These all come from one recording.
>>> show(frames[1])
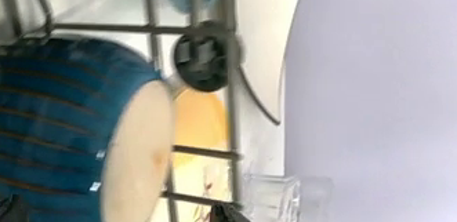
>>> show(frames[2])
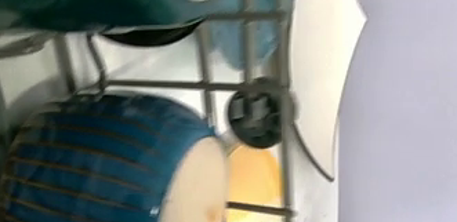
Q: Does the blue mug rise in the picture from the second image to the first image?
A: yes
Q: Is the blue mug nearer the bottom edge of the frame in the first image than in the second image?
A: no
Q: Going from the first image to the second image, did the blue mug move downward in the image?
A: yes
